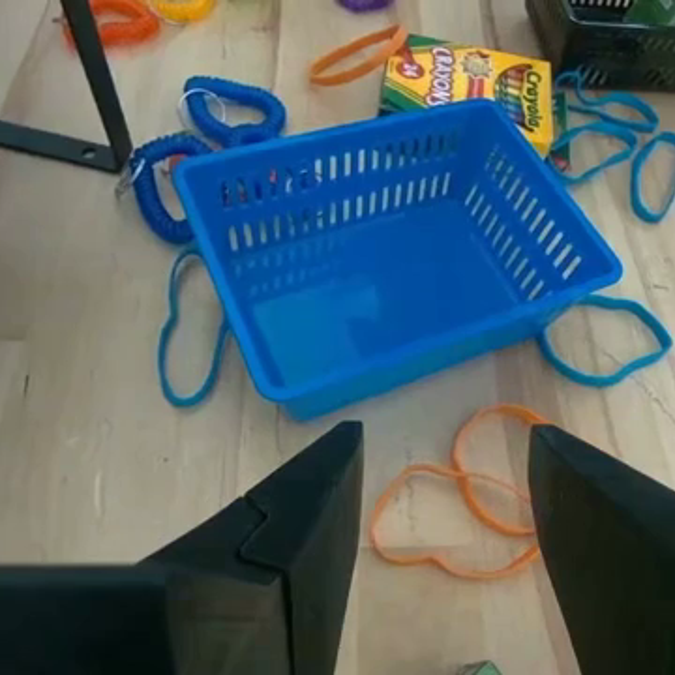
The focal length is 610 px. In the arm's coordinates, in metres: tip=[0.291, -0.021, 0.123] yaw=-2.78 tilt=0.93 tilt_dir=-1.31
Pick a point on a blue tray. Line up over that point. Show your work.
Blue tray: pixel (402, 244)
Spot straight below the gripper: (377, 588)
Gap right in the picture ≈ 0.007 m
Gap up in the picture ≈ 0.161 m
Picture right, in the arm's axes = (cos(yaw), sin(yaw)) = (cos(-2.78), sin(-2.78)) = (-0.935, -0.354)
Picture up, in the arm's axes = (-sin(yaw), cos(yaw)) = (0.354, -0.935)
Move = gap right × picture right + gap up × picture up = 0.007 × (-0.935, -0.354) + 0.161 × (0.354, -0.935) = (0.050, -0.153) m
New position = tip + move = (0.291, -0.021) + (0.050, -0.153) = (0.341, -0.174) m
Length of the move = √(0.050² + (-0.153)²) = 0.161 m
Lined up to begin with (within 0.02 m)? 0.161 ≥ 0.02, so no
